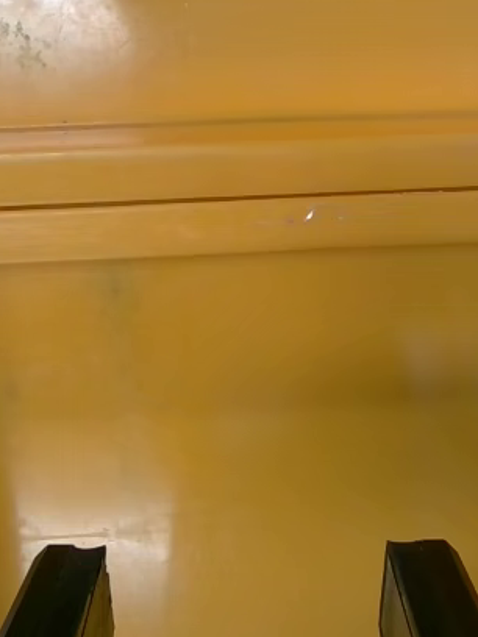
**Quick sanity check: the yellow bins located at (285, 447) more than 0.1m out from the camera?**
Yep.

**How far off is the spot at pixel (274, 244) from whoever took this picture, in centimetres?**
17.4cm.

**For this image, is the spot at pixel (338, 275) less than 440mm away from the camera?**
Yep.

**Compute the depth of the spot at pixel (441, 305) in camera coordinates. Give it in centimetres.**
Somewhere near 24.8cm.

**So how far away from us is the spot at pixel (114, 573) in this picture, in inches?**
I'd say 11.2in.

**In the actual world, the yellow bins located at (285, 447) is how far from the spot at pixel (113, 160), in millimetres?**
~151mm

